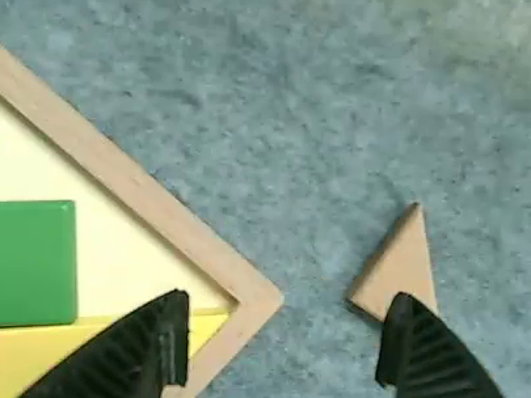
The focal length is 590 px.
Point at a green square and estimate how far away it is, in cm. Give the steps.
Location: (11, 249)
Edges: (8, 202), (12, 325)
Span in pixels = √((12 - 8)² + (325 - 202)²) = 123 px
Physical span ≈ 3.5 cm
Depth = focal length × physical span / span in pixels = 590 × 3.5 / 123 = 16.8 cm
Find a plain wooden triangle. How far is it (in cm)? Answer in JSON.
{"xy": [397, 267], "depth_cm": 17.1}
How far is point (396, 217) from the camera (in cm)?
17.9
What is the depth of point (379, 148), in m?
0.177
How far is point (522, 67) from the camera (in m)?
0.177
